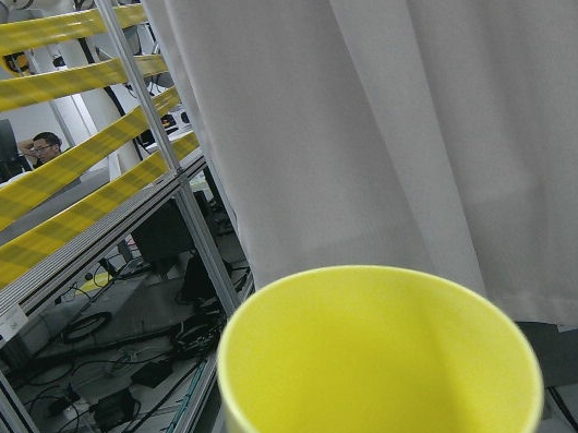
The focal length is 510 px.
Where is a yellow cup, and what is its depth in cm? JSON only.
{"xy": [359, 364], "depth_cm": 15.4}
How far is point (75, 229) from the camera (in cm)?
144.4
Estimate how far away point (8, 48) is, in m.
1.384
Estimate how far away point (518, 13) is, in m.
0.718
